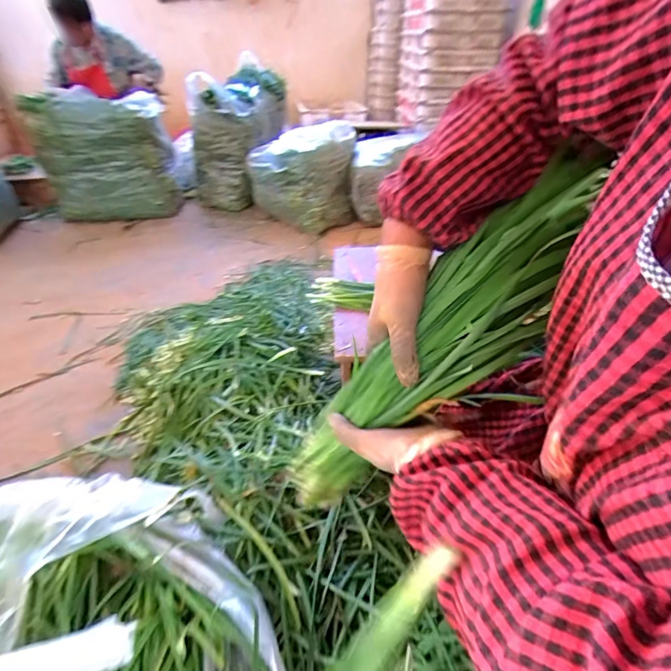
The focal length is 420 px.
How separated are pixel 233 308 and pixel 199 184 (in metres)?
1.19

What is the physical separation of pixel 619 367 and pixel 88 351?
129.1 centimetres

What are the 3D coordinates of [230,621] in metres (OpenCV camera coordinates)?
(-0.111, 0.300, 0.437)

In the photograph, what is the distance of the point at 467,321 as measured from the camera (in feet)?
1.18

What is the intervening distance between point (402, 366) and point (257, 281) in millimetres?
1188

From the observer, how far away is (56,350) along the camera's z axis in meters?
1.17

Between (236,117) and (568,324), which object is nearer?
(568,324)

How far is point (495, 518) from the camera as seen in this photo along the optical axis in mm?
260

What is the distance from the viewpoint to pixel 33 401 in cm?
102.4

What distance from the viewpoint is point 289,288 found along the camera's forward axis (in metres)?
1.40

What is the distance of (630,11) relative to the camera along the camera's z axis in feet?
0.83

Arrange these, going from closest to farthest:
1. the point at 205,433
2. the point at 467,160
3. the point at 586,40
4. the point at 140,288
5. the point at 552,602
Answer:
the point at 552,602
the point at 586,40
the point at 467,160
the point at 205,433
the point at 140,288

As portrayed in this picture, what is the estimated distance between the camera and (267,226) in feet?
6.21

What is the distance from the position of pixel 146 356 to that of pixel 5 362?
0.40m

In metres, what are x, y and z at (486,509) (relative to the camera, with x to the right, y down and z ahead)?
(0.098, 0.113, 0.269)

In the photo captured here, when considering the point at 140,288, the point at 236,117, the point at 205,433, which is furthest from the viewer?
the point at 236,117

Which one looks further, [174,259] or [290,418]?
[174,259]

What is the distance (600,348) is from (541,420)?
0.25m

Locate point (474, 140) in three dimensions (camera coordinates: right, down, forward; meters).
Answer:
(0.114, -0.160, 0.342)

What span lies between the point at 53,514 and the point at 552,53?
2.161ft

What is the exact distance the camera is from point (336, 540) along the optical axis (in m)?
0.61

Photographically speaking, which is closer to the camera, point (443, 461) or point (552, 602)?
point (552, 602)

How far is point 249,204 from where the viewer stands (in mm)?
2057
